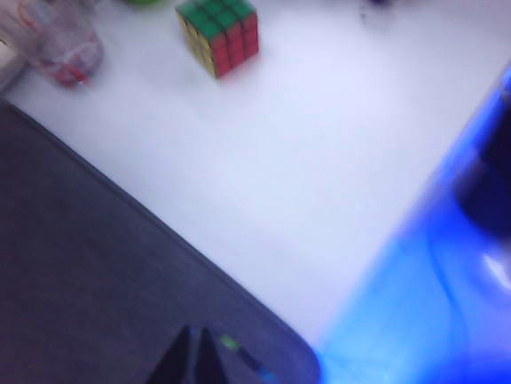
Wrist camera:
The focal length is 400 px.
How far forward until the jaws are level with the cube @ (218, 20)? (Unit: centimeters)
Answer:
33.3 cm
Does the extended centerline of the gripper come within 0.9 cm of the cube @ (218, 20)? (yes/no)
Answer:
no
